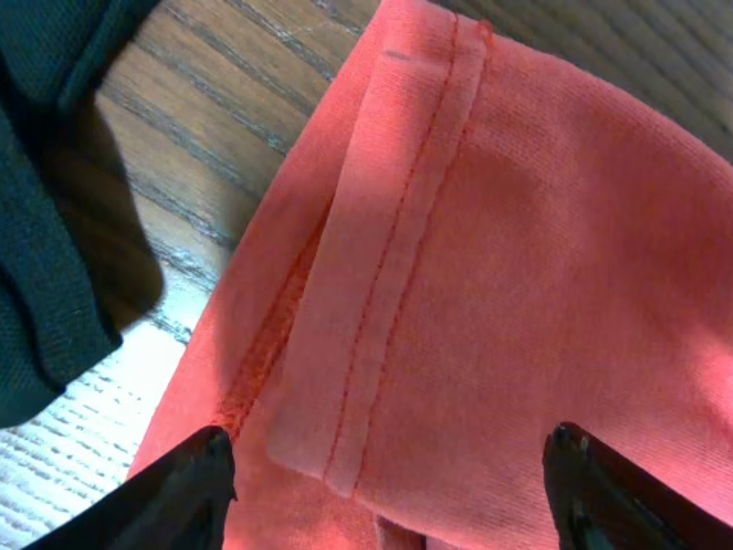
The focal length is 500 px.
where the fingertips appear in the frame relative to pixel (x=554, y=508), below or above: above
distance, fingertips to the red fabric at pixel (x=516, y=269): 2 in
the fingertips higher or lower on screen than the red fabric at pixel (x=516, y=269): lower
